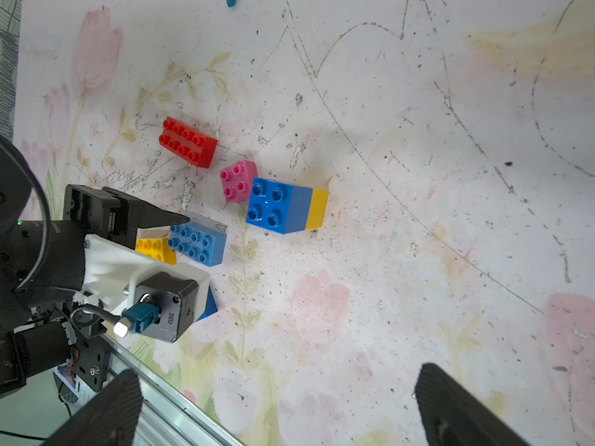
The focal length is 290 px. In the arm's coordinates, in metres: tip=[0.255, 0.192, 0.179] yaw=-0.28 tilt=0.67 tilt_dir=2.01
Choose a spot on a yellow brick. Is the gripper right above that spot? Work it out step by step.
Yellow brick: pixel (320, 195)
Spot straight below the gripper: (368, 288)
Gap right in the image ~ -0.033 m
Gap up in the image ~ 0.073 m
Image right, in the arm's axes = (cos(yaw), sin(yaw)) = (cos(-0.28), sin(-0.28)) = (0.961, -0.276)
Image up, in the arm's axes = (-sin(yaw), cos(yaw)) = (0.276, 0.961)
Move = gap right * image right + gap up * image up = -0.033 * (0.961, -0.276) + 0.073 * (0.276, 0.961) = (-0.012, 0.079) m
Target = tip + move = (0.255, 0.192) + (-0.012, 0.079) = (0.243, 0.271) m
Length of the move = sqrt((-0.012)**2 + 0.079**2) = 0.080 m
Lined up (within 0.02 m)? 0.080 >= 0.02, so no
